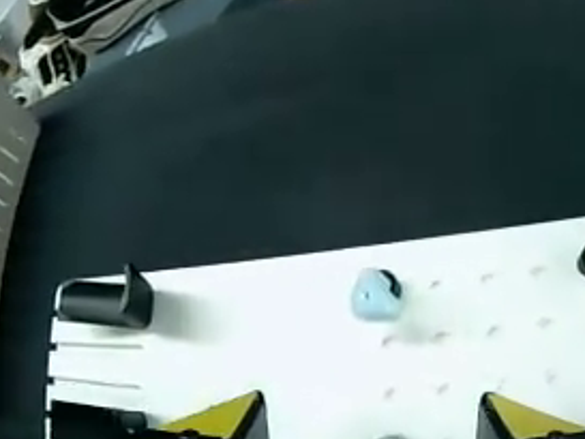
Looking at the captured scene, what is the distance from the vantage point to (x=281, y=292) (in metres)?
0.188

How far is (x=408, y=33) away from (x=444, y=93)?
51mm

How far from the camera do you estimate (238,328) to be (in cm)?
19.0

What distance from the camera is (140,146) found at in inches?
11.13

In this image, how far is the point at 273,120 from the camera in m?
0.242

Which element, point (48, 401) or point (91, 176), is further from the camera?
point (91, 176)

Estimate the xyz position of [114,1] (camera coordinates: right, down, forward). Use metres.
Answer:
(-0.257, -0.297, 0.541)

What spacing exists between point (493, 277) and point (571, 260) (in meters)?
0.031

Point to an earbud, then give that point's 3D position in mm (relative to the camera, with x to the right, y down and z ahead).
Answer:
(378, 294), at (26, 23, 137)

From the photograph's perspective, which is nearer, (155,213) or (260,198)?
(260,198)

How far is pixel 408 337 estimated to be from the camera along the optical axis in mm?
160

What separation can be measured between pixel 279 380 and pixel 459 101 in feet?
0.494

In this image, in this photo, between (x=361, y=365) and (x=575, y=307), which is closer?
(x=575, y=307)

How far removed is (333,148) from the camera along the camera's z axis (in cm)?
21.8

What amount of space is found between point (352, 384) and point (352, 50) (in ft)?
0.582

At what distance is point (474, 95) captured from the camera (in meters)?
0.198

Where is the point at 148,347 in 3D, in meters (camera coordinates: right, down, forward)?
(-0.071, 0.061, 0.207)

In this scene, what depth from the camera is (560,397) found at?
128 millimetres
